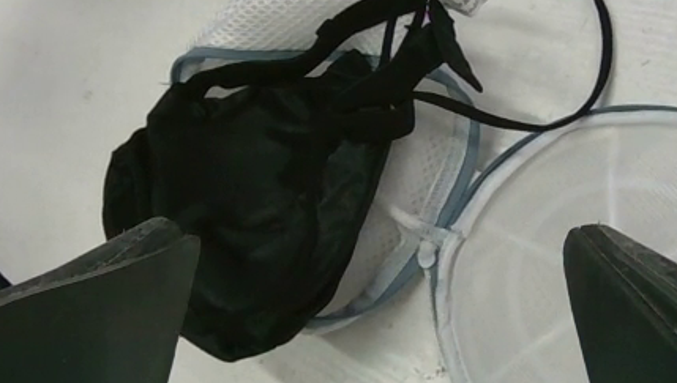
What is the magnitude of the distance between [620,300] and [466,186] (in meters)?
0.20

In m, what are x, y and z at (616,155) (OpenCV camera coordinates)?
(0.119, -0.015, 0.285)

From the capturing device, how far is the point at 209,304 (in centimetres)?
30.0

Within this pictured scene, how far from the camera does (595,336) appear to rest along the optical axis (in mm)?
129

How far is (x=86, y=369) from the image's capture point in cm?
10.4

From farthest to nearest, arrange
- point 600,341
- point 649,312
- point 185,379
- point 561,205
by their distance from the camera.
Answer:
point 185,379, point 561,205, point 600,341, point 649,312

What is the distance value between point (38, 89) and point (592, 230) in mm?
495

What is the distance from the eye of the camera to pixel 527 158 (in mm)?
304

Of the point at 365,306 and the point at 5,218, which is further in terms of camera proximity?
the point at 5,218

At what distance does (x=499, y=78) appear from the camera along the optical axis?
32.6 centimetres

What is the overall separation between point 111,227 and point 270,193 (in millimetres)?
76

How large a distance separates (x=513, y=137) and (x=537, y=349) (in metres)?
0.10

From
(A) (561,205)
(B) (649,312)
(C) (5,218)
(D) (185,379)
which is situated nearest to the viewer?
(B) (649,312)

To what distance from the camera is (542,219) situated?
295 millimetres

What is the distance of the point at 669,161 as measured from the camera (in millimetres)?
273

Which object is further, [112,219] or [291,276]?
[112,219]

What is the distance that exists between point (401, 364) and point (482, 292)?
0.05 meters

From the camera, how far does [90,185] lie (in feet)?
1.55

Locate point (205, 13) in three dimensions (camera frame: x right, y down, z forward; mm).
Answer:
(-86, -118, 453)

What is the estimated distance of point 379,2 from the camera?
30.8 cm

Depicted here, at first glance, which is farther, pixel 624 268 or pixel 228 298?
pixel 228 298

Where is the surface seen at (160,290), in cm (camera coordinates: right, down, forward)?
(-3.4, 1.9, 13.5)

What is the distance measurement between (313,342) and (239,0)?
172 millimetres
